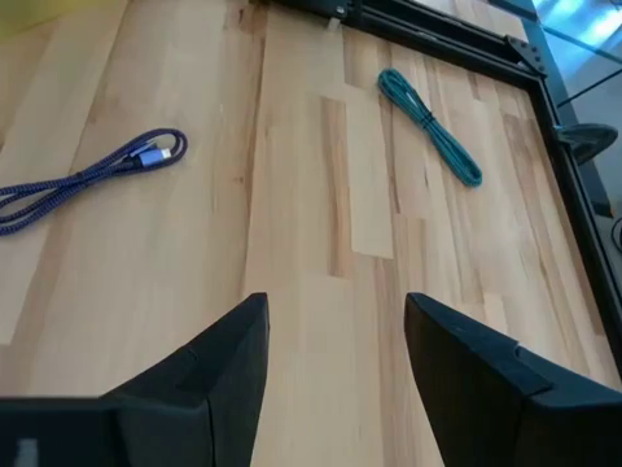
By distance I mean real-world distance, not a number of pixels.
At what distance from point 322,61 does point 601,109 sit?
9.600ft

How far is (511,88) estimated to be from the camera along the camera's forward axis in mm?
596

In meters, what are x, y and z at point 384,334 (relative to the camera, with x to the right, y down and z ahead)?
(0.060, 0.083, 0.345)

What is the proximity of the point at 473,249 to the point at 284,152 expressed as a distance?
0.21 meters

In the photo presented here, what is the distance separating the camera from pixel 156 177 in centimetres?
33.0

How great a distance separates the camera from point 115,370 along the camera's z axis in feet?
0.85

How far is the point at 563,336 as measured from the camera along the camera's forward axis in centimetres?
42.0

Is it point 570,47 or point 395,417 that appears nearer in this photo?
point 395,417

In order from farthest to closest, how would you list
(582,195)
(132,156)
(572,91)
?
1. (572,91)
2. (582,195)
3. (132,156)

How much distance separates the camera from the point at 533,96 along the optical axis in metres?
0.60

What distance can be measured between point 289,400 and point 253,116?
0.835ft

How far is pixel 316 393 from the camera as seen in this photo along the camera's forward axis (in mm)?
302

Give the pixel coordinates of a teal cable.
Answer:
[429,123]

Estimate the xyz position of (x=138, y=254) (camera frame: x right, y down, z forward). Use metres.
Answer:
(-0.125, 0.015, 0.298)

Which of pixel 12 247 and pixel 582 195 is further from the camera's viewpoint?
pixel 582 195

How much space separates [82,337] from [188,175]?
0.480 feet

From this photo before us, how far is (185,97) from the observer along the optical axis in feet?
1.23

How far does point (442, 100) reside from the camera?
1.708 feet
